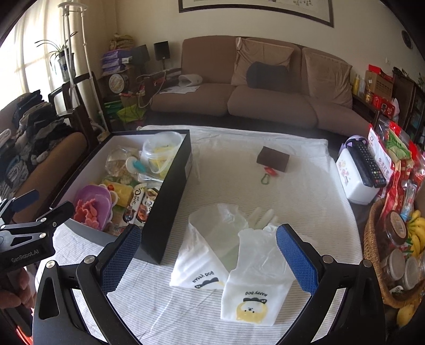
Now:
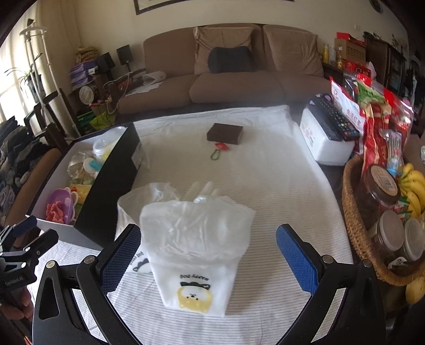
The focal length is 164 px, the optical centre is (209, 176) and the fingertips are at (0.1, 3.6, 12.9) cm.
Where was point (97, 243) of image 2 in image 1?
[152, 257]
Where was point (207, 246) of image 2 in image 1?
[285, 269]
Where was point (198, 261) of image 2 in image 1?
[270, 281]
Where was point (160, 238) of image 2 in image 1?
[248, 262]
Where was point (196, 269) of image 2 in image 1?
[261, 287]
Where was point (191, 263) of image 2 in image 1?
[263, 282]
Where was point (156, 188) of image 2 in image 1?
[227, 210]
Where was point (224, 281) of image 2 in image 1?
[279, 296]
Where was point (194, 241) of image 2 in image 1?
[276, 265]
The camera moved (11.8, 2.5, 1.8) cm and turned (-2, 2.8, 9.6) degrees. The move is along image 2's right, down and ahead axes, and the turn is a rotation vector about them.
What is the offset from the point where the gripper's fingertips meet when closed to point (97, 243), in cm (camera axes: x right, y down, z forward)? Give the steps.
Match in image 1: (152, 257)
Lens distortion: too large to triangulate
Estimated depth ≈ 23.5 cm
Right of the camera ≈ -20.9 cm
Down from the camera ≈ 12.6 cm
Offset = (right, down, depth) - fingertips = (-20.9, 12.6, 23.5) - (0.1, 3.6, 12.9) = (-21.0, 9.0, 10.6) cm
Between the fingers? no
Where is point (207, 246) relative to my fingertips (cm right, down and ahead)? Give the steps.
Match in image 1: (285, 269)
Lens distortion: too large to triangulate
Estimated depth ≈ 17.6 cm
Right of the camera ≈ -0.2 cm
Down from the camera ≈ 8.1 cm
Offset = (right, down, depth) - fingertips = (-0.2, 8.1, 17.6) - (0.1, 3.6, 12.9) = (-0.3, 4.5, 4.7) cm
Between the fingers? no
